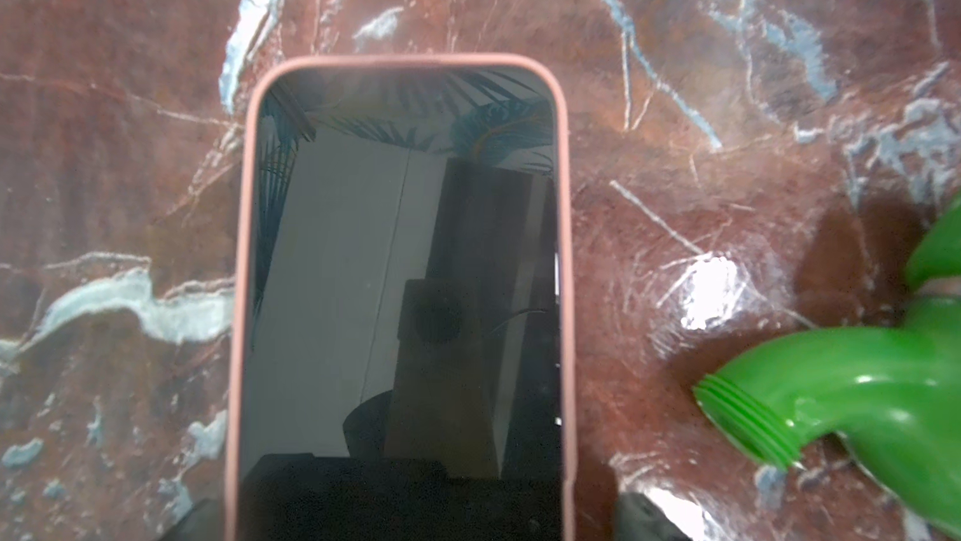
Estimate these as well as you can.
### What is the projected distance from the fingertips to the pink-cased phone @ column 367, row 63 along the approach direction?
49 millimeters

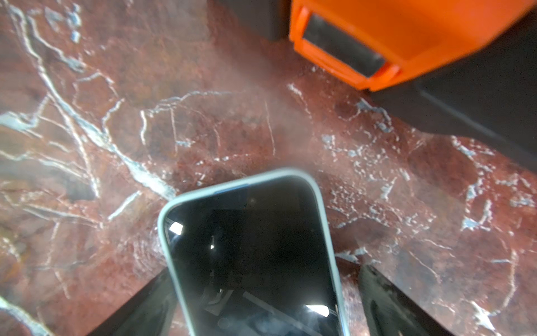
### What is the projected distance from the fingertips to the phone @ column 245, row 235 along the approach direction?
5 millimeters

